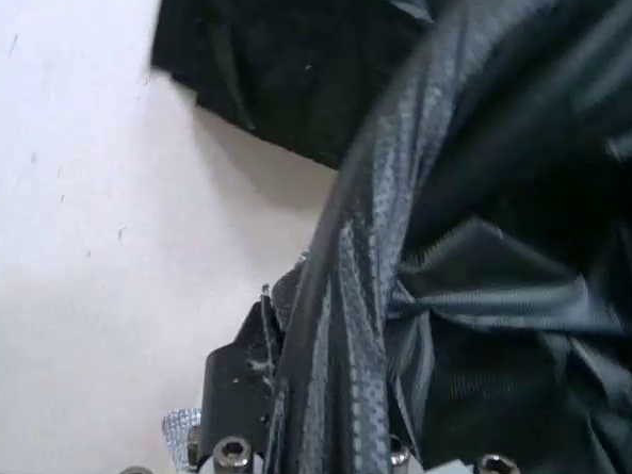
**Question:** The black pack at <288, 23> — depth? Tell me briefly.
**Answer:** The depth of the black pack at <288, 23> is 38.0 centimeters.

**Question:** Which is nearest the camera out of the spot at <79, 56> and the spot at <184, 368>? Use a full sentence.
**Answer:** Between the spot at <79, 56> and the spot at <184, 368>, the one more in the foreground is the spot at <79, 56>.

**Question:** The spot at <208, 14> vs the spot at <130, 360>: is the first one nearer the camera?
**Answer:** Yes.

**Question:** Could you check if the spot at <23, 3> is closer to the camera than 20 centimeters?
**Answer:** No.

